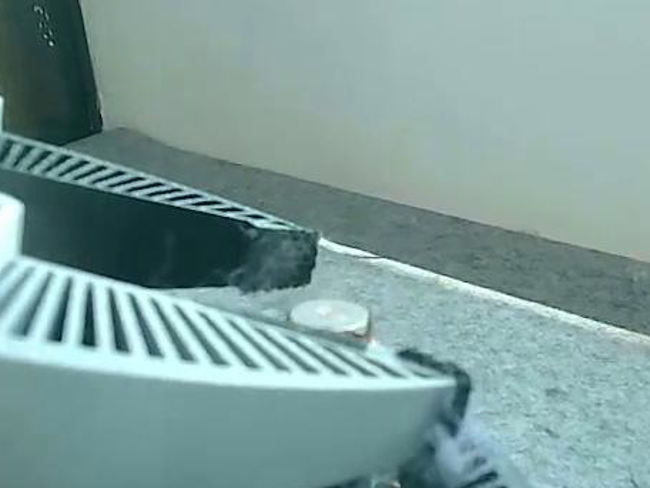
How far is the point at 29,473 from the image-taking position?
0.202ft

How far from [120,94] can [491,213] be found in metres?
0.456

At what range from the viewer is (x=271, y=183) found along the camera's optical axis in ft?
2.021

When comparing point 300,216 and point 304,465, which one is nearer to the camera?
point 304,465

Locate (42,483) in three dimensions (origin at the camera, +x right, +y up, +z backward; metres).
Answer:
(-0.027, -0.023, -0.062)

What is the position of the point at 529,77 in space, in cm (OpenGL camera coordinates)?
(14.8, 12.0, -45.9)

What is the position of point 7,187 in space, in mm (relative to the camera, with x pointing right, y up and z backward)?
(-54, 10, -114)

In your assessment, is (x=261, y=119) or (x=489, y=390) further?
(x=261, y=119)

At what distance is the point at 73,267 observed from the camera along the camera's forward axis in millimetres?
121

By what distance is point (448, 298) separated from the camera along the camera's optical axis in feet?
1.369

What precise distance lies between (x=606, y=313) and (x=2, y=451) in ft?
1.286

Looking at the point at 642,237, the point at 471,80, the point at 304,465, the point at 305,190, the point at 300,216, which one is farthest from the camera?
the point at 305,190

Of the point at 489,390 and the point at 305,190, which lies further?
the point at 305,190

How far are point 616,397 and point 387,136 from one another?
29.9cm

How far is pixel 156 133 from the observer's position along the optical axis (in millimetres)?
736

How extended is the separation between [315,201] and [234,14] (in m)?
0.192

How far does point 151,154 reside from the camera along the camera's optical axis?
0.695 meters

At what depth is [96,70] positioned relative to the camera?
75.5 centimetres

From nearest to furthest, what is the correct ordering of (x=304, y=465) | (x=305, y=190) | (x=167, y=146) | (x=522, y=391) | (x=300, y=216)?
(x=304, y=465) → (x=522, y=391) → (x=300, y=216) → (x=305, y=190) → (x=167, y=146)

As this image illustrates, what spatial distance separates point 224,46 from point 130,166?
156 mm

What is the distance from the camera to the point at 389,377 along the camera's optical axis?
85mm

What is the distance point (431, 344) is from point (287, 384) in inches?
12.18

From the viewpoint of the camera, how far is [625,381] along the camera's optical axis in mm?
335
